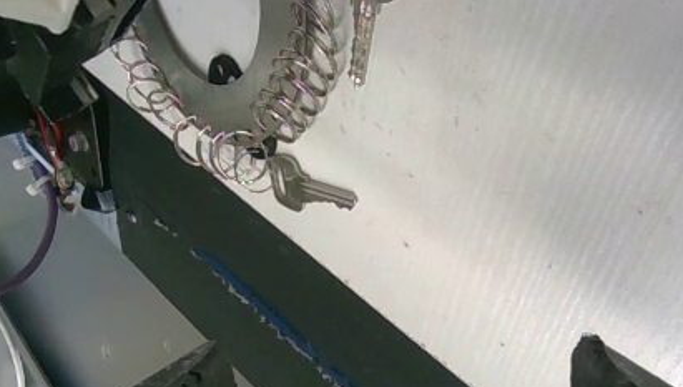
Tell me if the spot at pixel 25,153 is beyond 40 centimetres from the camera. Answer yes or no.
yes

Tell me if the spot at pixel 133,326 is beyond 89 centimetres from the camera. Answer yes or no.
no

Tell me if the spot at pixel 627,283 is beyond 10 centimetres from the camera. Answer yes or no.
yes

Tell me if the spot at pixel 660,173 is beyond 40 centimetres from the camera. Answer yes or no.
no

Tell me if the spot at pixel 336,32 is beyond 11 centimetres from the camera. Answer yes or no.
yes

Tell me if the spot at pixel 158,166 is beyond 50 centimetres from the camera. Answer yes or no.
no

